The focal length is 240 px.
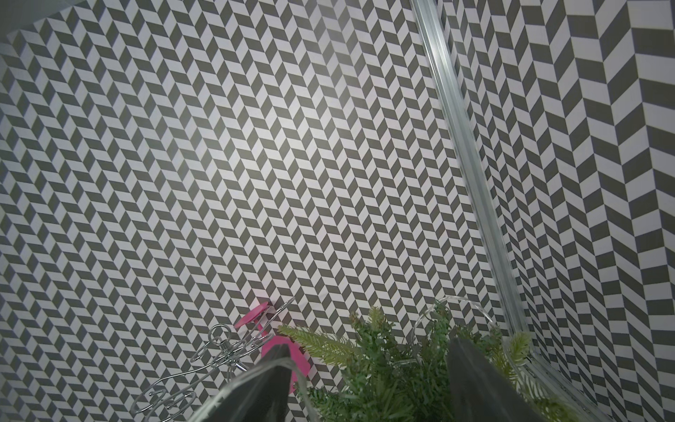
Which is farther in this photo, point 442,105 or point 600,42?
point 442,105

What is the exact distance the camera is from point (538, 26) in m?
0.267

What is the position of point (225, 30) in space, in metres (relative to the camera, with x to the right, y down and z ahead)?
(-0.209, -0.307, 0.421)

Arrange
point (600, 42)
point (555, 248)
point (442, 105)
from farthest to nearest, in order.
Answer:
point (442, 105), point (555, 248), point (600, 42)

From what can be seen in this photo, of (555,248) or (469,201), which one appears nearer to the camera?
(555,248)

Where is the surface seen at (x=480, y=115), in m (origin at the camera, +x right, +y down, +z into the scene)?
(0.245, -0.166, 0.423)

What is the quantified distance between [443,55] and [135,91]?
1.874 ft

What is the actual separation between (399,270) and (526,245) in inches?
9.52

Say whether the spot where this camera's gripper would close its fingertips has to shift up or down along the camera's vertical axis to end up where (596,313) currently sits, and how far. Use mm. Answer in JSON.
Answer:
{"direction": "down", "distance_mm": 89}

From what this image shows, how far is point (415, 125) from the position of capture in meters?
0.467

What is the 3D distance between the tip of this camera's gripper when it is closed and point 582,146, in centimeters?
35.2

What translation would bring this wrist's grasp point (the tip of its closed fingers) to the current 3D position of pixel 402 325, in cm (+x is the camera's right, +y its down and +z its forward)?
(13.9, 19.1, 46.0)

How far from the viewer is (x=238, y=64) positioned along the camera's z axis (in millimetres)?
430

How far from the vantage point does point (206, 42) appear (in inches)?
16.63

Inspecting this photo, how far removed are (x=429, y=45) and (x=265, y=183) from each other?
394mm

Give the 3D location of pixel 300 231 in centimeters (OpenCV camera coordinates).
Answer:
(-8.9, 3.2, 49.7)

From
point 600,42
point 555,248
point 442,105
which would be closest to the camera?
point 600,42

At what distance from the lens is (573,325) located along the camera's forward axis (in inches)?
16.38

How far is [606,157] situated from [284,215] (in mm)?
472

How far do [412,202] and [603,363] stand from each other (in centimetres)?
39.5

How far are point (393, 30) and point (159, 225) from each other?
0.574 metres

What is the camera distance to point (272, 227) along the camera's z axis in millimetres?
492

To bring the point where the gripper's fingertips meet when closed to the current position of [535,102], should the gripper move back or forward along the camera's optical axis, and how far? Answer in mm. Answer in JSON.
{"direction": "forward", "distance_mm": 211}

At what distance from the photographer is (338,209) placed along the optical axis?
49.1 cm

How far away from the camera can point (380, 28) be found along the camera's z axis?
429 mm

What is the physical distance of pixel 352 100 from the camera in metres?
0.453

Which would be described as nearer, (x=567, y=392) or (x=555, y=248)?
(x=555, y=248)
